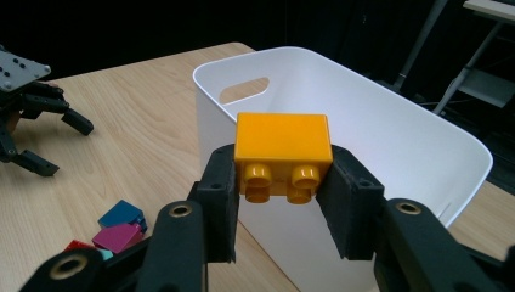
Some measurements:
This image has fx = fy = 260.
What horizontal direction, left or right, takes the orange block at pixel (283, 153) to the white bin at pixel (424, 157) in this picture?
right
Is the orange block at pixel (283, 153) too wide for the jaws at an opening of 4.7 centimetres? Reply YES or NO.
NO
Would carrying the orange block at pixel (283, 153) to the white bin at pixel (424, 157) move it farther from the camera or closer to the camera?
farther
